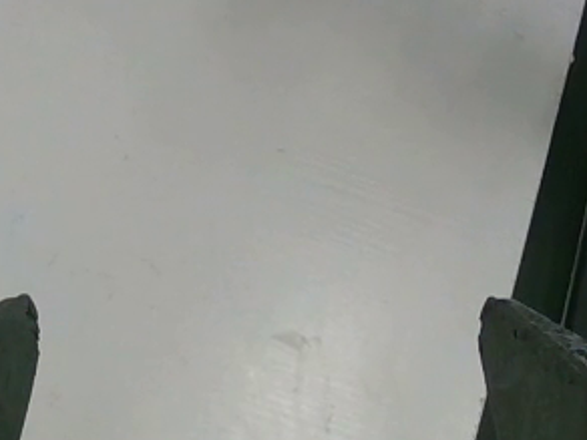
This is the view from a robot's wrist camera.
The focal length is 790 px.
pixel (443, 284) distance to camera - 49 centimetres.
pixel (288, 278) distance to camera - 48 centimetres.
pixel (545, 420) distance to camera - 11 centimetres.
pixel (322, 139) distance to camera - 53 centimetres.
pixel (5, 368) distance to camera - 13 centimetres.
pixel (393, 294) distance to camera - 48 centimetres.
